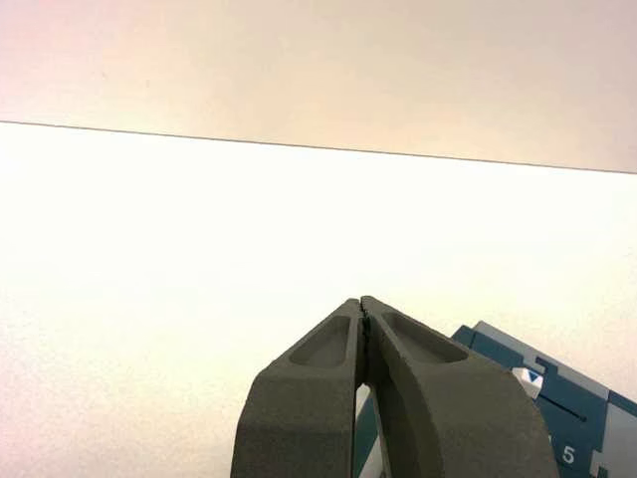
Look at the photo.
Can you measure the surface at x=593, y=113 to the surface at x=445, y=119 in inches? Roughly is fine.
7 inches

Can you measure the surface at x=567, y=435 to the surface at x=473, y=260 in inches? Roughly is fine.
8 inches

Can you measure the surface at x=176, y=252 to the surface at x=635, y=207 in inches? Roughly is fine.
21 inches

